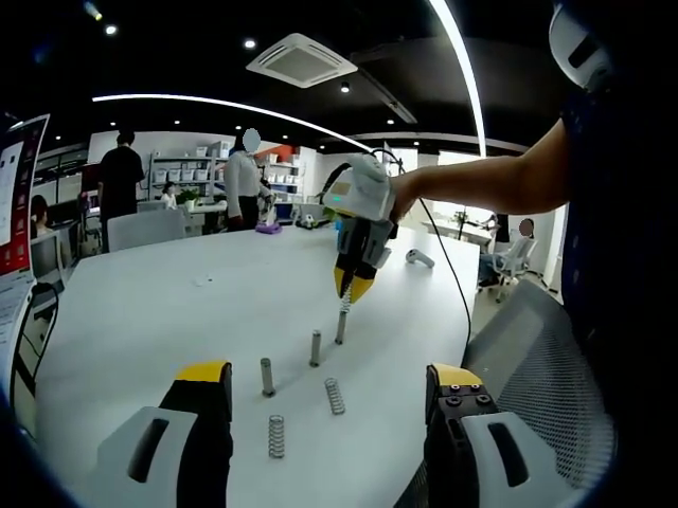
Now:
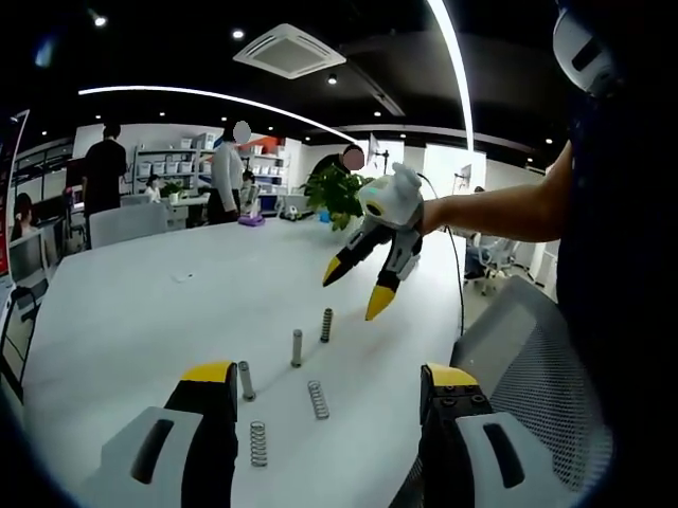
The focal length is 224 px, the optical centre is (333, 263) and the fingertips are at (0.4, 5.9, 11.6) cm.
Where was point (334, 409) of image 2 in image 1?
[349, 406]
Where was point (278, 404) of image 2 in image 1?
[296, 400]
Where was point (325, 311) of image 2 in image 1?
[341, 314]
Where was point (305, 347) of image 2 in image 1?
[322, 347]
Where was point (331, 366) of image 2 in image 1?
[347, 365]
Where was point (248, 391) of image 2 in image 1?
[268, 387]
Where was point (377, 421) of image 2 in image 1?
[390, 418]
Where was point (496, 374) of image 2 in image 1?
[504, 375]
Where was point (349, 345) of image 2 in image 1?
[363, 346]
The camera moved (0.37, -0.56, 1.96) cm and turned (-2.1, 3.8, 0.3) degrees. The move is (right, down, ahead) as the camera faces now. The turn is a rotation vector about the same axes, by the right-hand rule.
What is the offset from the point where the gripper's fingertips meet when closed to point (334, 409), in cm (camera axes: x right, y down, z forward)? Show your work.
In image 1: (349, 406)
Lens distortion: too large to triangulate
Estimated depth ~ 22.4 cm
Right of the camera ~ 0.1 cm
Down from the camera ~ 17.3 cm
From the fingertips = (right, down, depth) - fingertips = (0.1, 17.3, 22.4) - (0.4, 5.9, 11.6) = (-0.3, 11.4, 10.8) cm
Would closing now pinch that exact spot? no
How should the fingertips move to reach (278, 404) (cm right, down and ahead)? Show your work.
In image 1: (296, 400)
Lens distortion: too large to triangulate
Estimated depth ~ 22.0 cm
Right of the camera ~ -6.5 cm
Down from the camera ~ 16.6 cm
From the fingertips = (right, down, depth) - fingertips = (-6.5, 16.6, 22.0) - (0.4, 5.9, 11.6) = (-6.9, 10.7, 10.4) cm
Would closing now pinch that exact spot? no
